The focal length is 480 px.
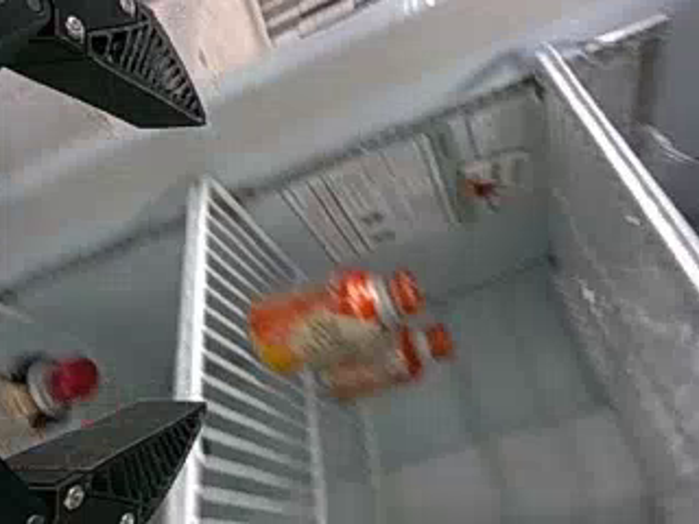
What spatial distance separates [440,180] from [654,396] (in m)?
0.257

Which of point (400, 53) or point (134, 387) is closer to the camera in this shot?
point (400, 53)

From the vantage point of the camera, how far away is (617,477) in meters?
0.461

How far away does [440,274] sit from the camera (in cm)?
58.0

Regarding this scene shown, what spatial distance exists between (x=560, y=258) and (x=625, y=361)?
0.159 metres

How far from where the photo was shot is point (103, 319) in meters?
0.559

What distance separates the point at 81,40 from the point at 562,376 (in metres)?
0.560

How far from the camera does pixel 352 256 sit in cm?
53.0

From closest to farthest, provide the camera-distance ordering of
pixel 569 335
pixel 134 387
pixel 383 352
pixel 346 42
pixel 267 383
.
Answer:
pixel 346 42
pixel 267 383
pixel 383 352
pixel 569 335
pixel 134 387

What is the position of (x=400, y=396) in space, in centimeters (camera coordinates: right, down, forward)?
(6.6, 17.1, 60.2)

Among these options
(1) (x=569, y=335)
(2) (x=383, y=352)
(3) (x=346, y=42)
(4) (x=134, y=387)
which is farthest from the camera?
(4) (x=134, y=387)

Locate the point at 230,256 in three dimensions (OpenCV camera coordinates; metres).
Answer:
(-0.096, -0.004, 0.394)

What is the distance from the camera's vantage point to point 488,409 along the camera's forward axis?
556mm

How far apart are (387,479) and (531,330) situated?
248mm

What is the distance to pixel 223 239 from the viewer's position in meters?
0.402

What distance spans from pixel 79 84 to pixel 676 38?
1.385 feet

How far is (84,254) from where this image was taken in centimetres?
46.9

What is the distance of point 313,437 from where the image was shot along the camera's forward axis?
41.1 cm

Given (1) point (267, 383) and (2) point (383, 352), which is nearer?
(1) point (267, 383)

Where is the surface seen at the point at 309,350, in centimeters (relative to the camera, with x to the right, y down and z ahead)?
(-3.0, 6.6, 35.8)

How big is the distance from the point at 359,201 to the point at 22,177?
0.931 feet

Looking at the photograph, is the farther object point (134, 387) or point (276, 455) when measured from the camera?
point (134, 387)

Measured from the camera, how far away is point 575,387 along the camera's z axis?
531 millimetres
